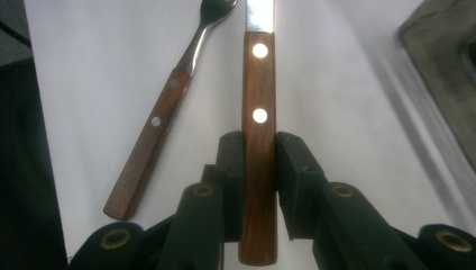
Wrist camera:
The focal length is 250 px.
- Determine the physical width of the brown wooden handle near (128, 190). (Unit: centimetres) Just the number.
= 1.4
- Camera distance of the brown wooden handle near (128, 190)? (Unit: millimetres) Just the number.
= 142
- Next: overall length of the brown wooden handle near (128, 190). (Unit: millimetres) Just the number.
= 96
